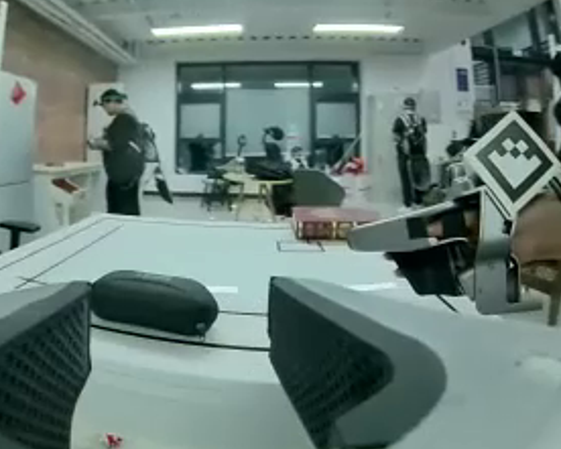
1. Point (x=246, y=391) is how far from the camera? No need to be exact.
0.3 m
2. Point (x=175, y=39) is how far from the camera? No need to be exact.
3.8 m
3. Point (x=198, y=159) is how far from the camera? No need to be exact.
4.3 m
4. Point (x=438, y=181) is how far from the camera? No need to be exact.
5.2 m
